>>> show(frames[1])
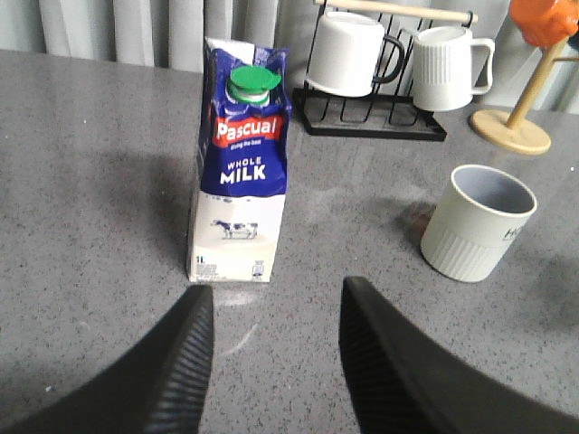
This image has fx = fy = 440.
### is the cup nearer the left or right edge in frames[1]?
right

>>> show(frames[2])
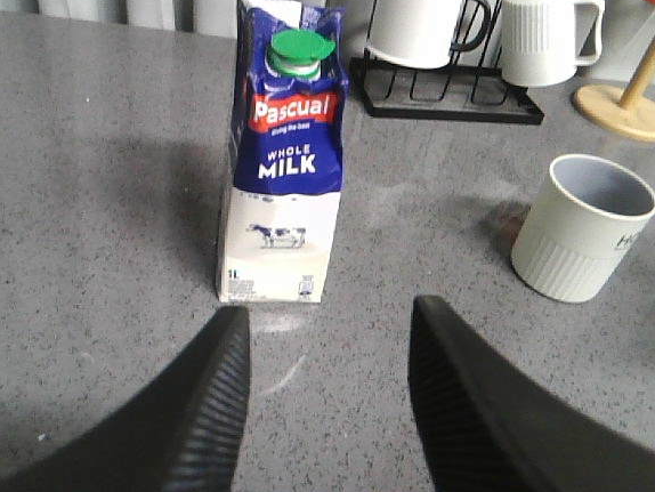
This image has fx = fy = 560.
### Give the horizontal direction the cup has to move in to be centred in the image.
left

